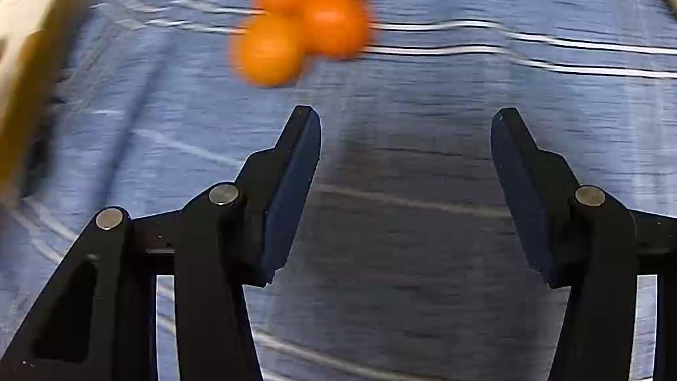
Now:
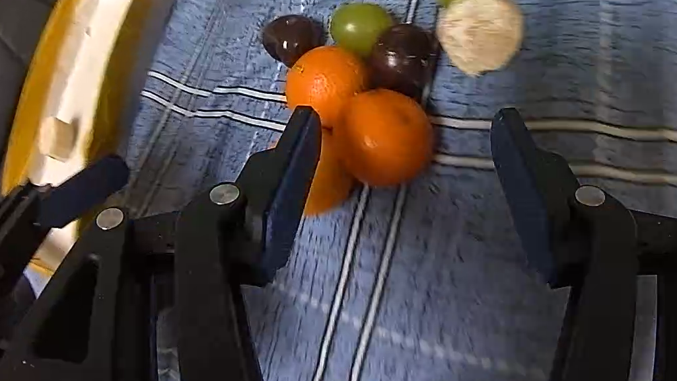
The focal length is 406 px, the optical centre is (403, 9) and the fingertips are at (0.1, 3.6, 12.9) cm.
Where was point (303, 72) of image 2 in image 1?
out of view
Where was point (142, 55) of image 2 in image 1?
out of view
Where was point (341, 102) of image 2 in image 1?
[295, 0]
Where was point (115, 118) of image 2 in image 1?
[62, 25]
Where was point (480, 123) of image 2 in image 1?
[403, 27]
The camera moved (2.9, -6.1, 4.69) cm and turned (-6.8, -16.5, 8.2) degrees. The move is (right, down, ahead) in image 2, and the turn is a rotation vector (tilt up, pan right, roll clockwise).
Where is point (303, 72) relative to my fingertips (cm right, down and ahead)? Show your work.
Same point in image 1: out of view, so can't triangulate
Depth by eye ≈ 15.3 cm
Right of the camera = (x − centre x) × depth ÷ focal length = (303 − 403) × 15.3 ÷ 406 = -3.8 cm
Down from the camera = (y − centre y) × depth ÷ focal length = (72 − 9) × 15.3 ÷ 406 = 2.4 cm
Offset = (right, down, depth) − fingertips = (-3.8, 2.4, 15.3) − (0.1, 3.6, 12.9) = (-3.9, -1.2, 2.4) cm
Between the fingers? no
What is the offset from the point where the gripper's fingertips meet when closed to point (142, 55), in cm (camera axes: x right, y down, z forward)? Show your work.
Same point in image 1: out of view, so can't triangulate
Depth by eye ≈ 24.8 cm
Right of the camera ≈ -18.8 cm
Down from the camera ≈ 3.3 cm
Offset = (right, down, depth) − fingertips = (-18.8, 3.3, 24.8) − (0.1, 3.6, 12.9) = (-18.9, -0.3, 11.9) cm
Between the fingers? no
